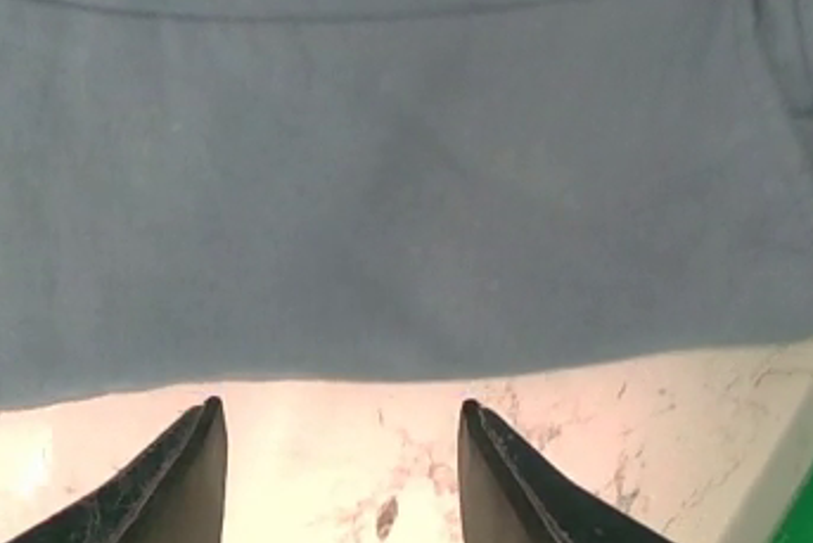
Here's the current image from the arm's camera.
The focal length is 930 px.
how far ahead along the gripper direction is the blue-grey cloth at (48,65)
9.2 centimeters.

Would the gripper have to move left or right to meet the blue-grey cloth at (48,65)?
Left.

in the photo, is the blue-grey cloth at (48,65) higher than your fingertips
Yes.

